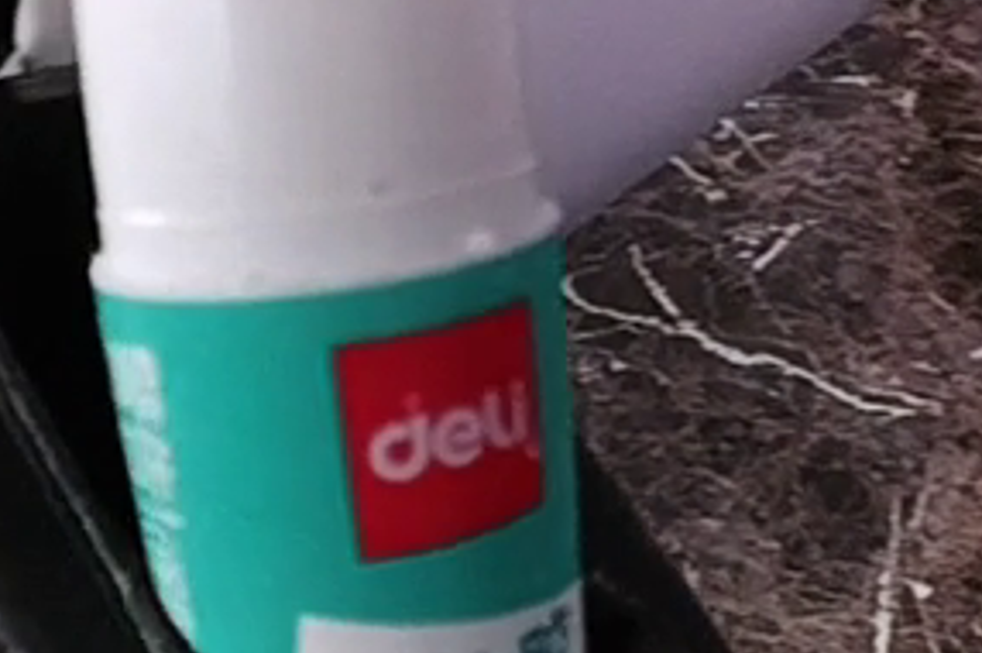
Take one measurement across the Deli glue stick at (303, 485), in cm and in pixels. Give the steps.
Actual size ≈ 2.1 cm
Edges: (138, 498), (573, 464)
Size in pixels = √((573 − 138)² + (498 − 464)²) = 436 px
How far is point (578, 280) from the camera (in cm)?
67.2
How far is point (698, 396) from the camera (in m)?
0.556
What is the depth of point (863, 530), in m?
0.450
